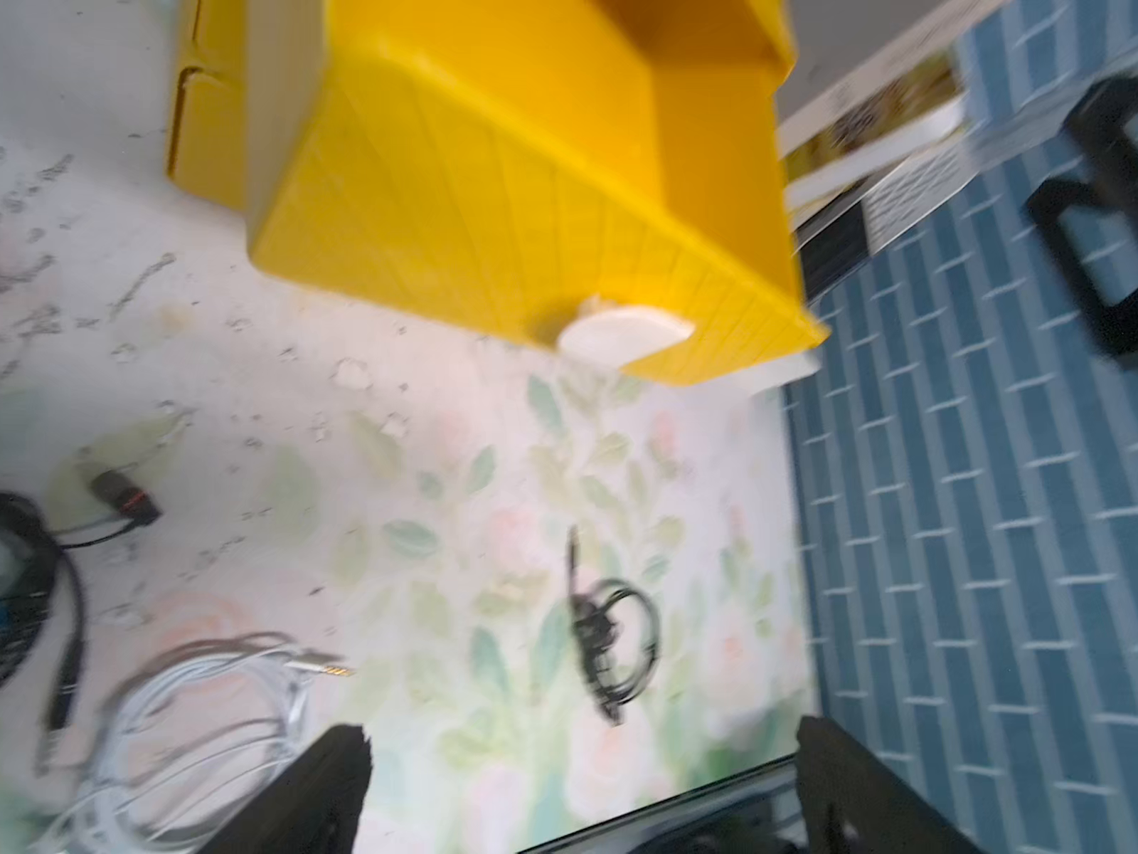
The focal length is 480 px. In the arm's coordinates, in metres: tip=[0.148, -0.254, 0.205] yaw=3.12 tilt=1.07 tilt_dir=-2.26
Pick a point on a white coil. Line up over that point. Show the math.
White coil: pixel (200, 710)
Spot straight below the gripper: (262, 664)
Gap right in the image ≈ -0.020 m
Gap up in the image ≈ -0.015 m
Image right, in the arm's axes = (cos(yaw), sin(yaw)) = (cos(3.12), sin(3.12)) = (-1.000, 0.022)
Image up, in the arm's axes = (-sin(yaw), cos(yaw)) = (-0.022, -1.000)
Move = gap right × image right + gap up × image up = -0.020 × (-1.000, 0.022) + (-0.015) × (-0.022, -1.000) = (0.020, 0.015) m
New position = tip + move = (0.148, -0.254) + (0.020, 0.015) = (0.168, -0.239) m
Distance to move = √(0.020² + 0.015²) = 0.025 m
Lined up before the move (within 0.02 m)? 0.025 ≥ 0.02, so no
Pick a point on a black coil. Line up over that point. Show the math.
Black coil: pixel (609, 642)
Spot straight below the gripper: (262, 664)
Gap right in the image ≈ 0.230 m
Gap up in the image ≈ -0.001 m
Image right, in the arm's axes = (cos(yaw), sin(yaw)) = (cos(3.12), sin(3.12)) = (-1.000, 0.022)
Image up, in the arm's axes = (-sin(yaw), cos(yaw)) = (-0.022, -1.000)
Move = gap right × image right + gap up × image up = 0.230 × (-1.000, 0.022) + (-0.001) × (-0.022, -1.000) = (-0.230, 0.006) m
New position = tip + move = (0.148, -0.254) + (-0.230, 0.006) = (-0.082, -0.248) m
Distance to move = √((-0.230)² + 0.006²) = 0.230 m
Lined up before the move (within 0.02 m)? 0.230 ≥ 0.02, so no
